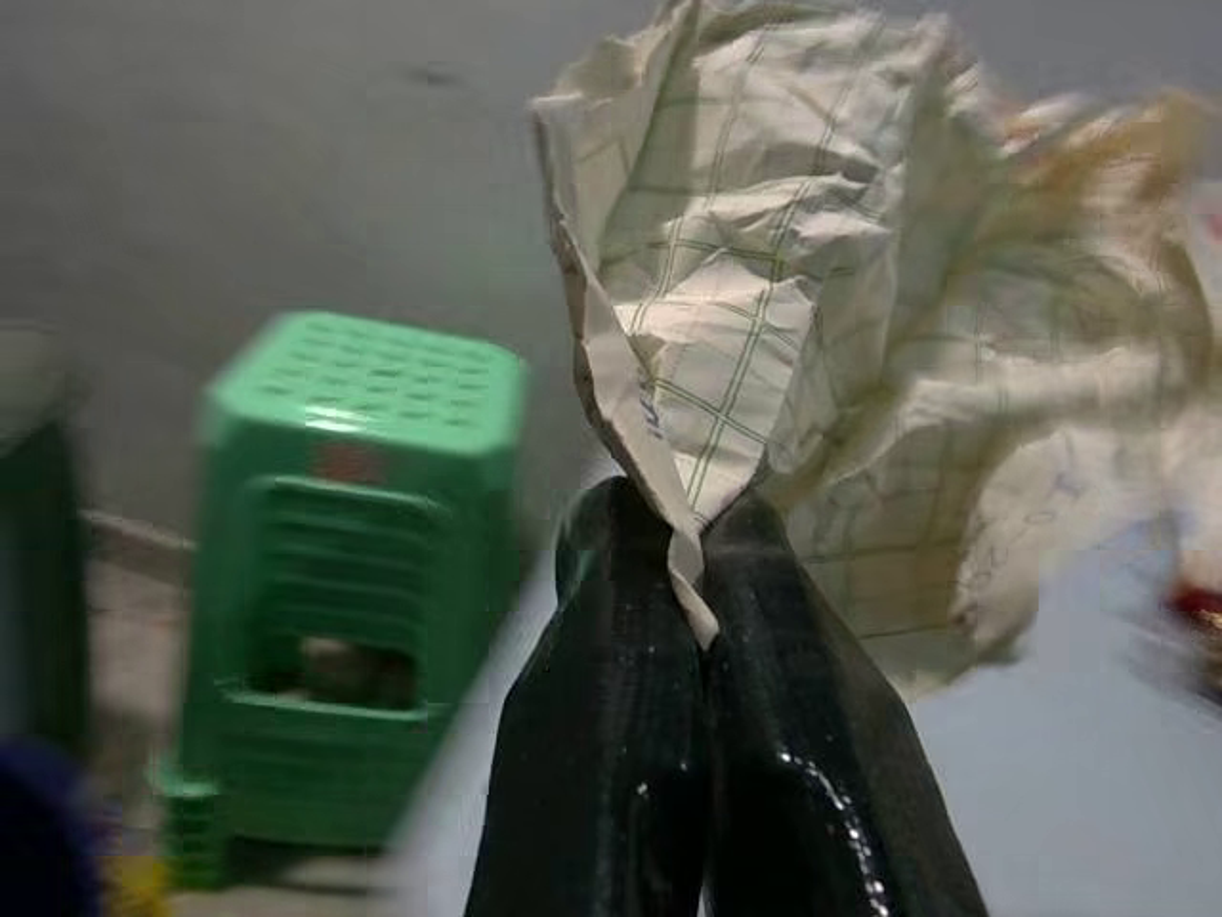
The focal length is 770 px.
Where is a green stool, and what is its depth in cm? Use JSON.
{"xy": [363, 438], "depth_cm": 70.5}
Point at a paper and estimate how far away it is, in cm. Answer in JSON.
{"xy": [884, 295], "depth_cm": 12.2}
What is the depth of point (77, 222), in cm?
95.8
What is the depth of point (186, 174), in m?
0.904
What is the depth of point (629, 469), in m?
0.080
